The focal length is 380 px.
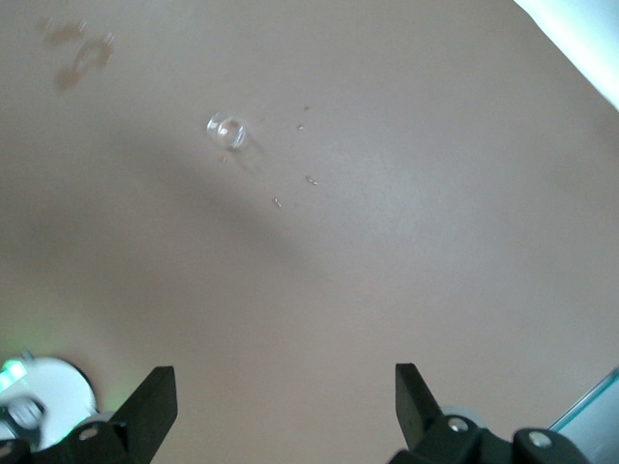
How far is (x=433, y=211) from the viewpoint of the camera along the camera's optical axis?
625mm

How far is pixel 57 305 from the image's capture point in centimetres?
66.0

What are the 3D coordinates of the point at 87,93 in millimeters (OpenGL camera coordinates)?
(-368, 230, -608)

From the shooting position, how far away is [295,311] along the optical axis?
25.68 inches

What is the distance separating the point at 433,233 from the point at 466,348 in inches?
8.45

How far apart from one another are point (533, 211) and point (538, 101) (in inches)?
7.02

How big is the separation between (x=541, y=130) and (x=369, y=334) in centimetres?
44.2

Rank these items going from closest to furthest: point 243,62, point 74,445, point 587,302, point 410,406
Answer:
point 74,445 < point 410,406 < point 243,62 < point 587,302

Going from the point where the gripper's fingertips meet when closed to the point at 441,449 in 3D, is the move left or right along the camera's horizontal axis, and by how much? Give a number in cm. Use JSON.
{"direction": "right", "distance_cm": 4.4}

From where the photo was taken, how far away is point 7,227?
641 mm

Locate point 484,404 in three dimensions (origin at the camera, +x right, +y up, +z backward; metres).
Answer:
(0.310, -0.308, -0.667)

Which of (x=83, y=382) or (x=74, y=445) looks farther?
(x=83, y=382)

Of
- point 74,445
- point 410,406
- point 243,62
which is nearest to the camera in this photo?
point 74,445

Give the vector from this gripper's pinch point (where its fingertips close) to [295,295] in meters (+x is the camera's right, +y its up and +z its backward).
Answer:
(-0.017, -0.047, -0.485)

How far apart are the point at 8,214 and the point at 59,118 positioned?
7.49 inches

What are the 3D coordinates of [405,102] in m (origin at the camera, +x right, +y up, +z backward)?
(0.152, 0.211, -0.603)

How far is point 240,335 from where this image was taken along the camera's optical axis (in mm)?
661

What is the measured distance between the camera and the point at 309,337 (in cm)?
65.8

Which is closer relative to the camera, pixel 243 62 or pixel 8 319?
pixel 243 62

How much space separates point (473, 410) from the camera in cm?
66.9

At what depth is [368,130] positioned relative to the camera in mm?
610

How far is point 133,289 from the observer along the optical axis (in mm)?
653

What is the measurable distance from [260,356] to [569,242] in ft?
1.855

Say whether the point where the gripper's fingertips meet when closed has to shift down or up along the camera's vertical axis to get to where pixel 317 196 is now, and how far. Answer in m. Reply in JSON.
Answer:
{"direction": "up", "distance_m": 0.121}

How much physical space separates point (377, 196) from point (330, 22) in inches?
11.26

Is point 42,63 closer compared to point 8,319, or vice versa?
point 42,63

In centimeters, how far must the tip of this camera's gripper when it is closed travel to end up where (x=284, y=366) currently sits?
53.5
